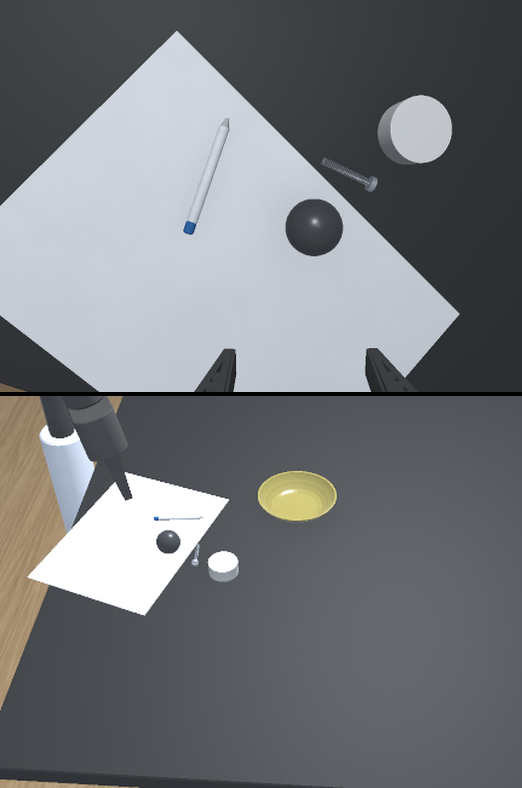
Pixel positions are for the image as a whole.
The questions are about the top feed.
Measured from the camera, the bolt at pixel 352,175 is twenty-nine centimetres away.
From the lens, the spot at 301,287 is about thirty centimetres away.
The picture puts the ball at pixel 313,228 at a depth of twenty-six centimetres.
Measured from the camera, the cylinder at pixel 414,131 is twenty-nine centimetres away.
